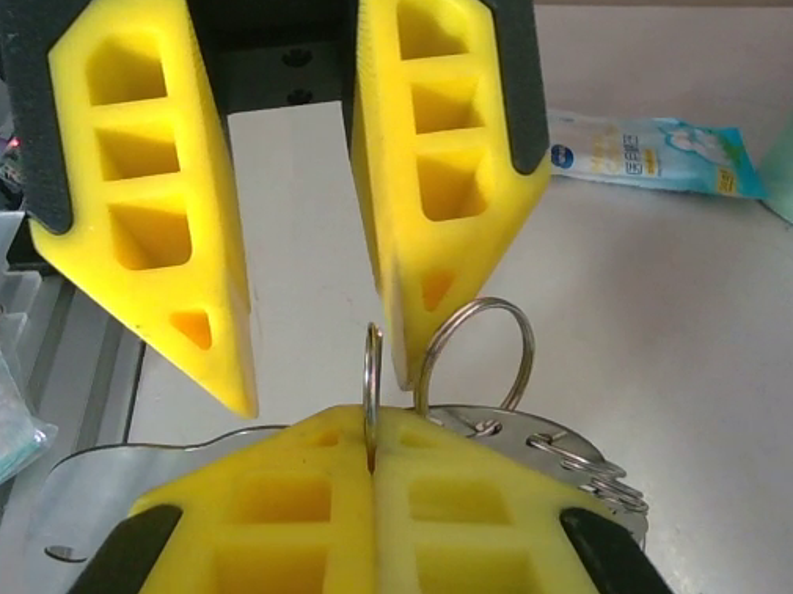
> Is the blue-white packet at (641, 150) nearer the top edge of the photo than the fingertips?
yes
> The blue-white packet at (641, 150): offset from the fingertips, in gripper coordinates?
18.7 centimetres right, 7.6 centimetres down, 33.1 centimetres forward
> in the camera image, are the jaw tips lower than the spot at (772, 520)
no
